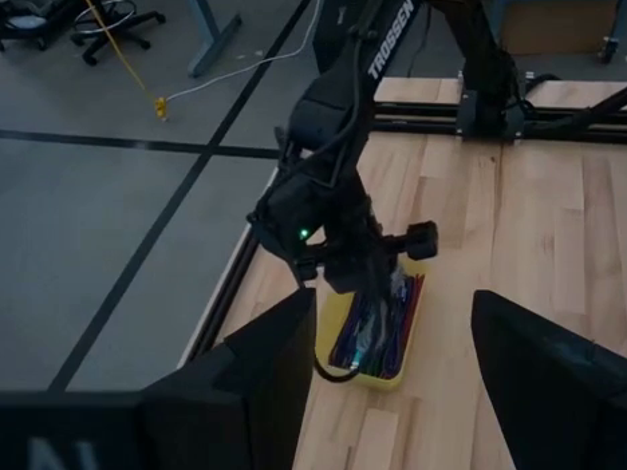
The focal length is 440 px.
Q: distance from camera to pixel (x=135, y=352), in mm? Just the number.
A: 1745
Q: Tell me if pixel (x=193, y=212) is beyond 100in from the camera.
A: nope
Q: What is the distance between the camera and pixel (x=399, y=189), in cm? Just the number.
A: 78.2
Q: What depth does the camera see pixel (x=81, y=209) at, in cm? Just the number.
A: 235.8
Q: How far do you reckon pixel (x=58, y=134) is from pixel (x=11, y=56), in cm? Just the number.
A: 134.2
